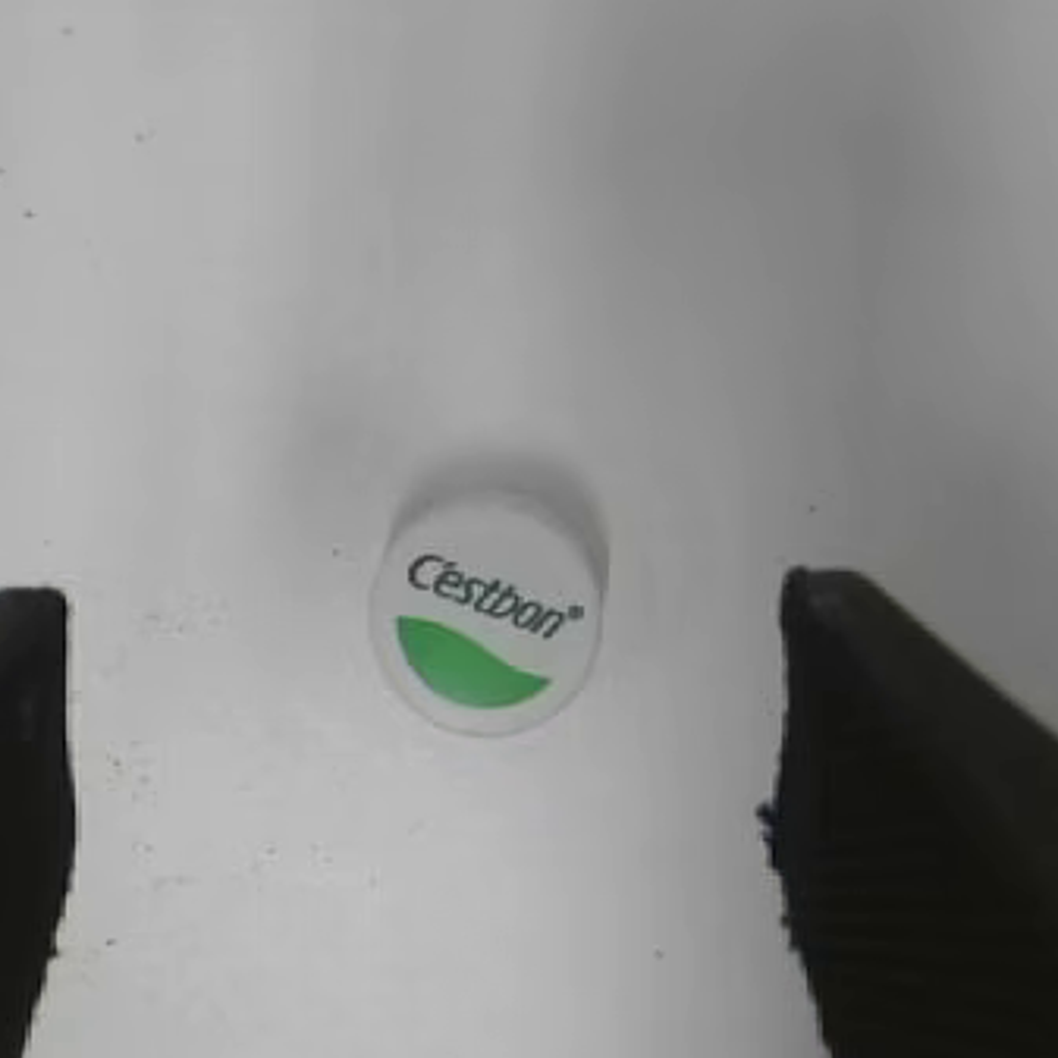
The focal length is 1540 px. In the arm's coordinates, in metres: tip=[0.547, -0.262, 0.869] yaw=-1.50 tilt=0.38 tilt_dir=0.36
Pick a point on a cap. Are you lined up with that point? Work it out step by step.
Cap: pixel (494, 610)
Where the gripper would land: (479, 545)
Error right in the image ≈ 0.001 m
Error up in the image ≈ -0.008 m
Image right, in the arm's axes = (cos(yaw), sin(yaw)) = (cos(-1.50), sin(-1.50)) = (0.071, -0.997)
Image up, in the arm's axes = (-sin(yaw), cos(yaw)) = (0.997, 0.071)
Move = error right × image right + error up × image up = 0.001 × (0.071, -0.997) + (-0.008) × (0.997, 0.071) = (-0.008, -0.002) m
Goal = tip + move = (0.547, -0.262) + (-0.008, -0.002) = (0.539, -0.264) m
Length of the move = √((-0.008)² + (-0.002)²) = 0.008 m
Lined up (within 0.02 m)? 0.008 < 0.02, so yes
